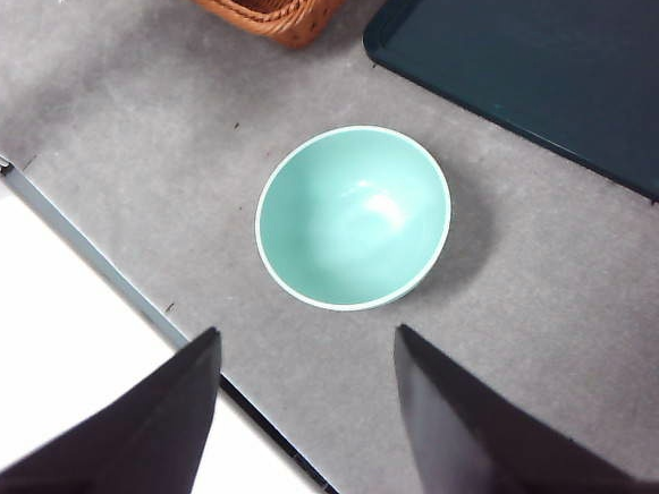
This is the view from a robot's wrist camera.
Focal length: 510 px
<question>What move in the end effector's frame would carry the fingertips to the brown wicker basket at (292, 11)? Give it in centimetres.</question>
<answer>1.0 left, 7.9 up, 30.1 forward</answer>
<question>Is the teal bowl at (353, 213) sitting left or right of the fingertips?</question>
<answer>right</answer>
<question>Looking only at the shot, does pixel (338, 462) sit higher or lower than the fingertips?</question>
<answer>lower</answer>
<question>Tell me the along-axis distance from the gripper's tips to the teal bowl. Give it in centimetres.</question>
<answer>23.7</answer>
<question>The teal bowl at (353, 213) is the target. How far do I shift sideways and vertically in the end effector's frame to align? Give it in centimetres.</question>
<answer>3.4 right, 5.5 down</answer>
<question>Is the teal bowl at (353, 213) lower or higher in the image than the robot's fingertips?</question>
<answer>higher</answer>
